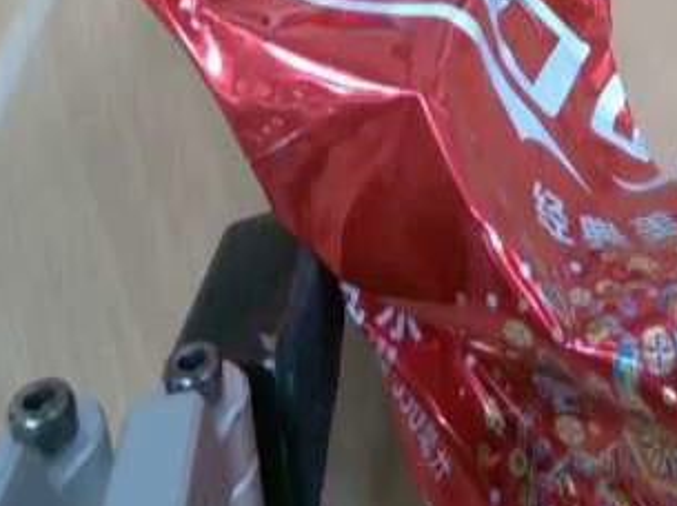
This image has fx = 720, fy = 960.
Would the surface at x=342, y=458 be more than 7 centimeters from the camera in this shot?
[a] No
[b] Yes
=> b
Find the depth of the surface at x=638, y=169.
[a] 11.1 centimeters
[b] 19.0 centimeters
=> a
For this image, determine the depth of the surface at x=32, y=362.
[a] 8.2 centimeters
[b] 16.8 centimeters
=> b
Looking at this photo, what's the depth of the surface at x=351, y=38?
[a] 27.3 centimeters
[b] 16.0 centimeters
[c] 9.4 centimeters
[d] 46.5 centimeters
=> c
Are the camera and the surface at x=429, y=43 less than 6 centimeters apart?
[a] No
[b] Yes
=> a
